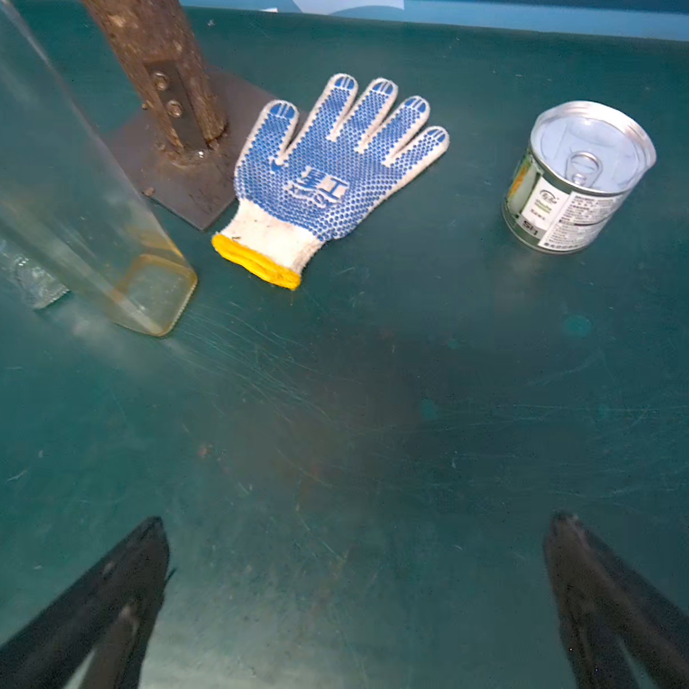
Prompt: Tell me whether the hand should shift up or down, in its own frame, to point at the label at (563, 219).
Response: up

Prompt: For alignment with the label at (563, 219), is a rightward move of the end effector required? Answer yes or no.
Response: yes

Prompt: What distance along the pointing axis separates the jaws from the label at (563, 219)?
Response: 20.2 centimeters

